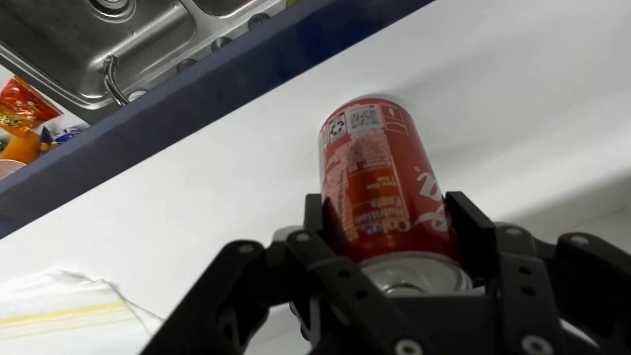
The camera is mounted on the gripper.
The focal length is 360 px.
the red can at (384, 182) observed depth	5.8 inches
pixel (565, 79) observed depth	8.5 inches
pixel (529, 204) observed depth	12.7 inches
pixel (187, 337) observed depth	3.2 inches
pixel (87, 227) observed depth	9.1 inches
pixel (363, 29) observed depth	6.8 inches
